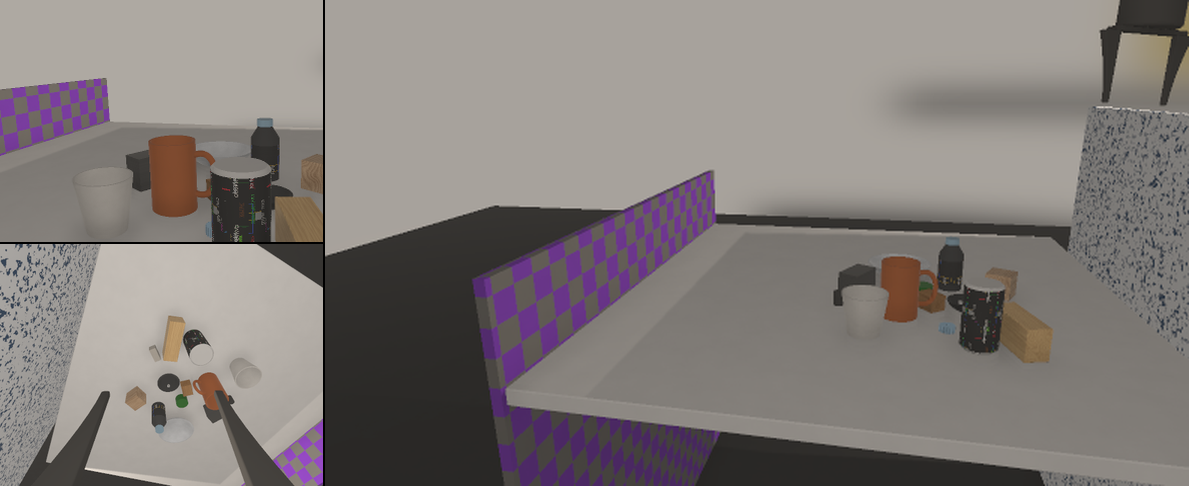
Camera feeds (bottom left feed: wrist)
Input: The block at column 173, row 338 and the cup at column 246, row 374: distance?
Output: Roughly 0.310 m.
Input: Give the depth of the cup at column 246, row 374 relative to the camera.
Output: Its depth is about 0.641 m.
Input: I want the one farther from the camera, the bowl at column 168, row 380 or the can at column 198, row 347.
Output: That's the bowl.
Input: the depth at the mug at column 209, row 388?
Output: Somewhere near 0.592 m.
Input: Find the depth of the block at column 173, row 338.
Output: 0.525 m, roughly.
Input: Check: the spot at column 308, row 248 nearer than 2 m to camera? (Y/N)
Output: Y
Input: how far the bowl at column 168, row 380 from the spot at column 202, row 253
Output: About 0.406 m, straight-line.
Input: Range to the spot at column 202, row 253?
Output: Maybe 0.476 m.
